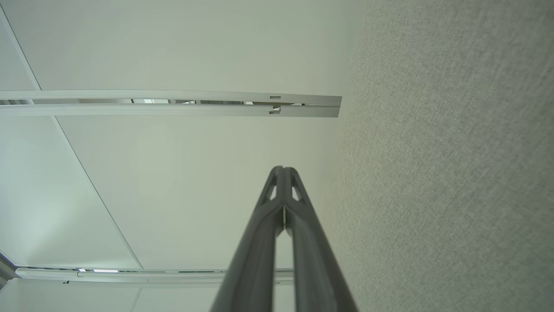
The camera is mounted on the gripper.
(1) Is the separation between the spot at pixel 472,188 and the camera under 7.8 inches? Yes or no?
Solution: yes
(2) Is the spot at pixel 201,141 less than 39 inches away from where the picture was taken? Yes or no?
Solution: yes
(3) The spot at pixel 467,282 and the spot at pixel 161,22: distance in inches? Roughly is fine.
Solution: around 22 inches
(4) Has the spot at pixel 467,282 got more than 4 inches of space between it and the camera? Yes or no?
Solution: yes
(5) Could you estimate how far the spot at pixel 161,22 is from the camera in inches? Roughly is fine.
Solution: around 16 inches
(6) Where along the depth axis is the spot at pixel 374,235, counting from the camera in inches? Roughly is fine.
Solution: around 10 inches
